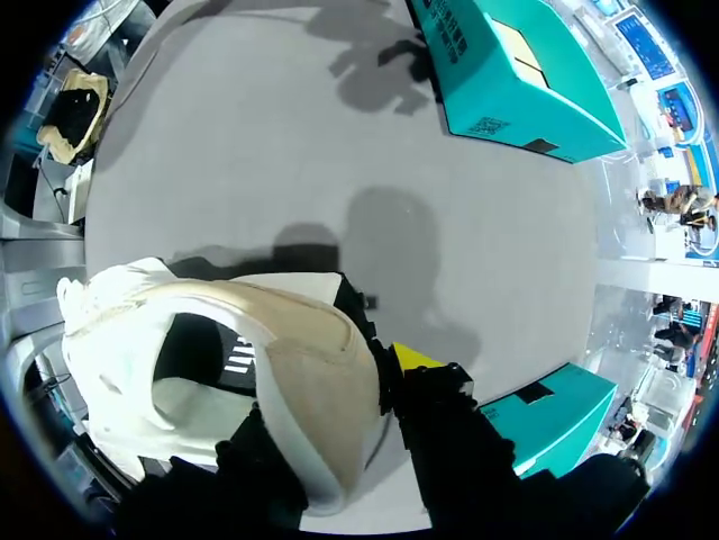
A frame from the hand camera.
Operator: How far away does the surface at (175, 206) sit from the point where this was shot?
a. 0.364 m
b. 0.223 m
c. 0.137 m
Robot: b. 0.223 m
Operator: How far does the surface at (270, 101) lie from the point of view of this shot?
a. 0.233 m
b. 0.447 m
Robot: a. 0.233 m
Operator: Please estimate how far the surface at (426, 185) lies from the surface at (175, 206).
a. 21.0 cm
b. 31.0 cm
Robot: b. 31.0 cm
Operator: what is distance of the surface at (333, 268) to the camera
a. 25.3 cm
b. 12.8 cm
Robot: a. 25.3 cm
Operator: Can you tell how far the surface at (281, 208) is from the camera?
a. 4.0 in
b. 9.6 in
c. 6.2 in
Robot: b. 9.6 in
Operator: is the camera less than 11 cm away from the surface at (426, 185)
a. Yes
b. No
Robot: b. No
